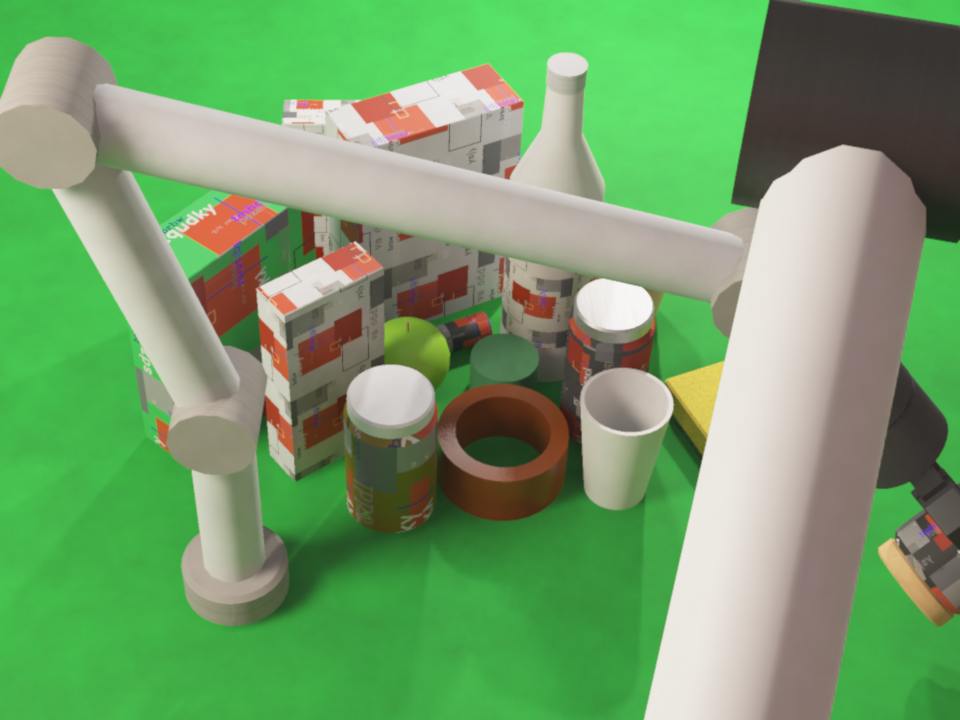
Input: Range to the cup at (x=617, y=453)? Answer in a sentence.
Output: From the lens, the cup at (x=617, y=453) is about 127 cm away.
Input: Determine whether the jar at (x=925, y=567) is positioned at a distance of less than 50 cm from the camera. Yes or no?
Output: No
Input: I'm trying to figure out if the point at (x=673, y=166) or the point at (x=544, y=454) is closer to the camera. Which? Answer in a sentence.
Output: Comparing how far the point at (x=673, y=166) and the point at (x=544, y=454) are from the camera, the nearer is the point at (x=544, y=454).
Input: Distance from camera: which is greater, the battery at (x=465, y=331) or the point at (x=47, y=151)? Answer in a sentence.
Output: Of the battery at (x=465, y=331) and the point at (x=47, y=151), the camera is farther from the battery at (x=465, y=331).
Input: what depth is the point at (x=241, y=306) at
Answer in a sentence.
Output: Seen from the camera, the point at (x=241, y=306) lies at a depth of 128 cm.
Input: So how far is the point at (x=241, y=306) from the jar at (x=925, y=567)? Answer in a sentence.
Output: Taking depth into account, the point at (x=241, y=306) and the jar at (x=925, y=567) are 54 cm apart.
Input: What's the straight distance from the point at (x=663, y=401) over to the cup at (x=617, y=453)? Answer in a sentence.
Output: As the crow flies, the point at (x=663, y=401) to the cup at (x=617, y=453) is 6 cm.
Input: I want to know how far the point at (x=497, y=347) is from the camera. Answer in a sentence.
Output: The z-distance from the camera to the point at (x=497, y=347) is 139 cm.
